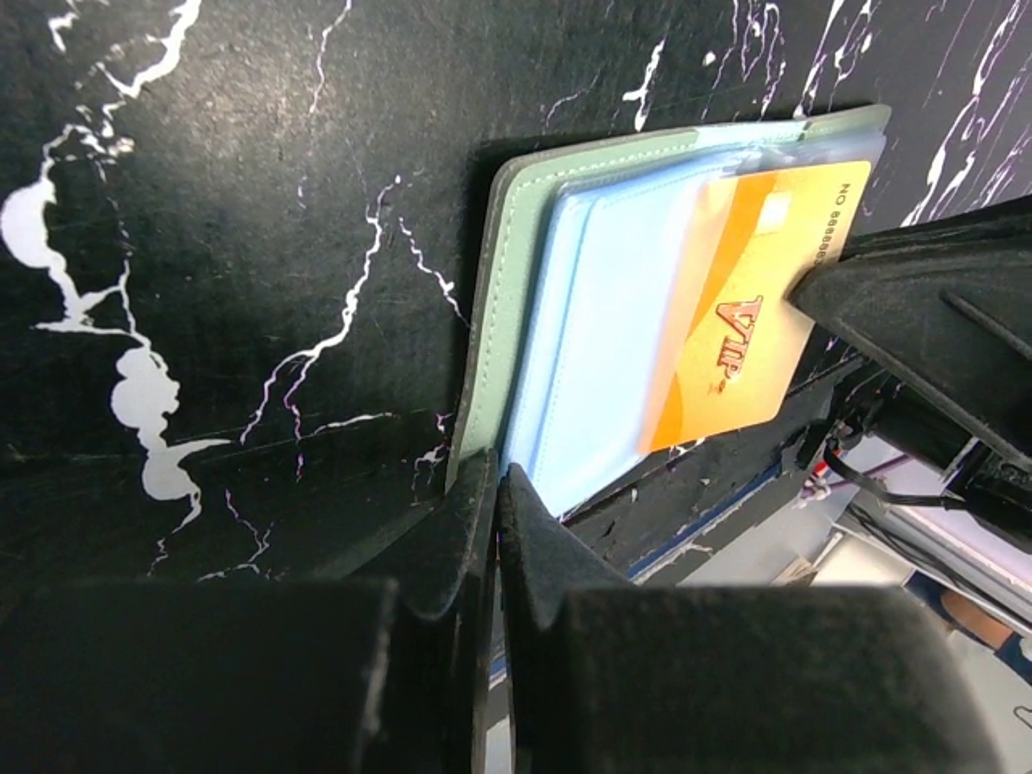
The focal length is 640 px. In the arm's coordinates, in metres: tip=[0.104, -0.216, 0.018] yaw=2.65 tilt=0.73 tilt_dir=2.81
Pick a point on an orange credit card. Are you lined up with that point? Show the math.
Orange credit card: at (790, 216)
Going straight down, the gripper lands at: (481, 457)
Offset right in the picture ~ 0.091 m
Offset up in the picture ~ 0.038 m
Picture right, in the arm's axes = (cos(yaw), sin(yaw)) = (cos(2.65), sin(2.65)) = (-0.882, 0.472)
Picture up, in the arm's axes = (-sin(yaw), cos(yaw)) = (-0.472, -0.882)
Move = offset right * picture right + offset up * picture up = 0.091 * (-0.882, 0.472) + 0.038 * (-0.472, -0.882) = (-0.098, 0.009) m
Target = tip + move = (0.104, -0.216) + (-0.098, 0.009) = (0.006, -0.207) m
Distance to move = sqrt((-0.098)**2 + 0.009**2) = 0.098 m
Lined up (within 0.02 m)? 0.098 >= 0.02, so no
